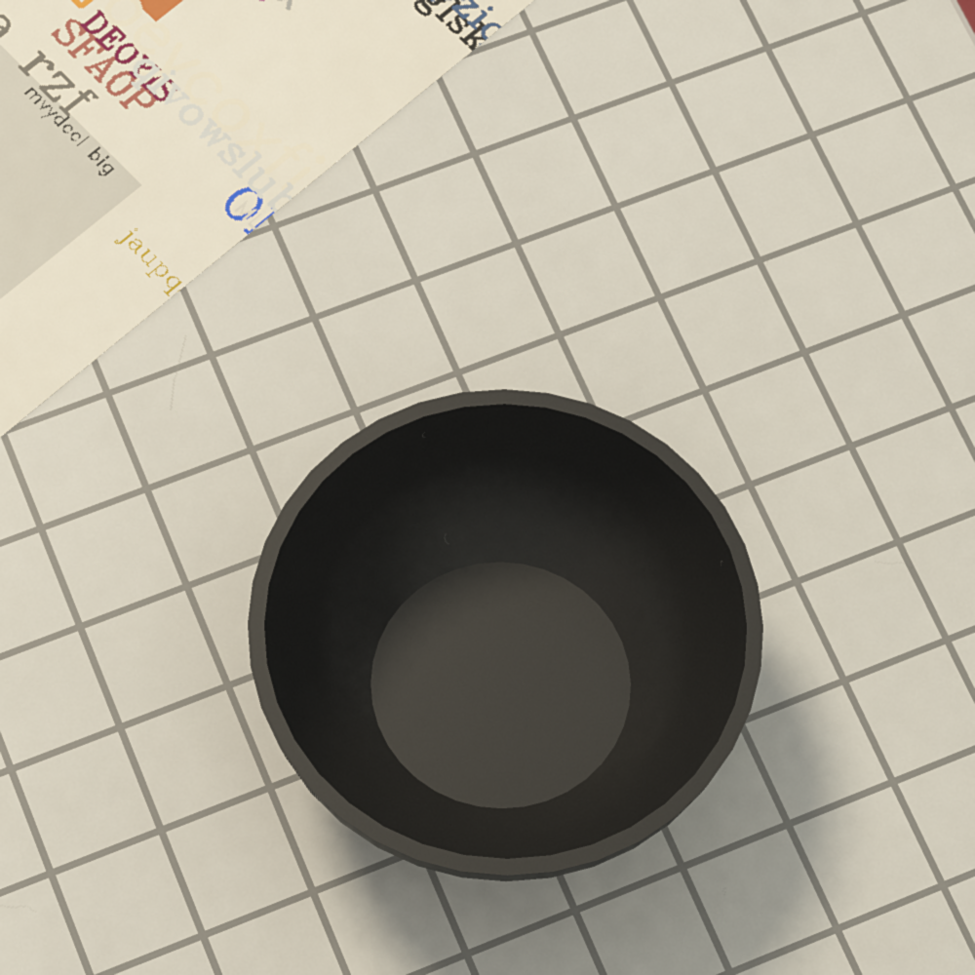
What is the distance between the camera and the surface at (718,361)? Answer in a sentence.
The depth is 68.5 centimetres.
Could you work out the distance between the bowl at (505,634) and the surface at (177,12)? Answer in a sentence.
That's roughly 15.3 centimetres.
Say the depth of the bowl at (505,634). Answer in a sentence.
It's 65.7 centimetres away.
